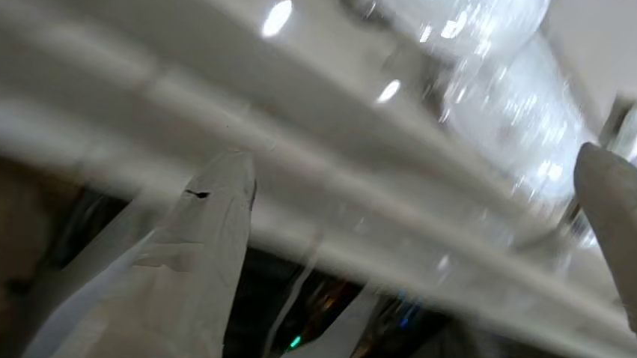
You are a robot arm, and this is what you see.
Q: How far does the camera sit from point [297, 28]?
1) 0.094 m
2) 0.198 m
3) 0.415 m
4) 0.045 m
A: 3
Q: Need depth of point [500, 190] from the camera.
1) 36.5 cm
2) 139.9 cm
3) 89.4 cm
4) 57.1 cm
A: 4
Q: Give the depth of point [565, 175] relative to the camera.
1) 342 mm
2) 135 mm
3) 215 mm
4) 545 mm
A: 4
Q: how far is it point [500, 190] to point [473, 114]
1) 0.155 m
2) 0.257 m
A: 1
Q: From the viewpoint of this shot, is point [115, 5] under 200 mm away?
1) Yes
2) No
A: 2
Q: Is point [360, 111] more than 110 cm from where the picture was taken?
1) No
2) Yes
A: 1
